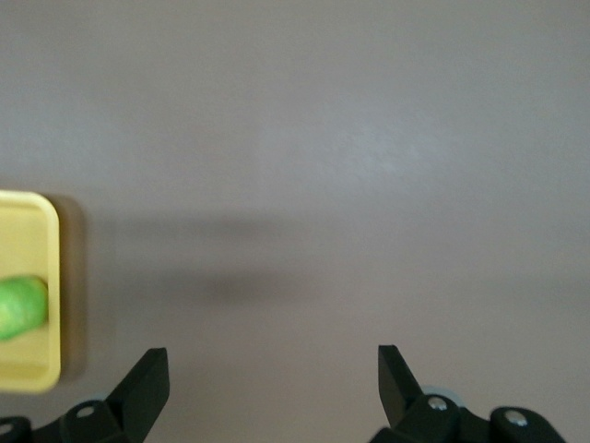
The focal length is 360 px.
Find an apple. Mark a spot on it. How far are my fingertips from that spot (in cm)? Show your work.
Where the fingertips would meet: at (273, 353), depth ≈ 16.4 cm
Apple: at (20, 307), depth ≈ 42.7 cm
Forward = object depth - fingertip depth = 42.7 - 16.4 = 26.3 cm
Right of the fingertips ≈ -32.4 cm
Down from the fingertips ≈ 4.3 cm
Distance = √(forward² + right² + down²) = √(26.3² + (-32.4)² + 4.3²) = 42.0 cm
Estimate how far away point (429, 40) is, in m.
0.434
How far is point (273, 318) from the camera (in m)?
0.481
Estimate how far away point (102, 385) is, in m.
0.500
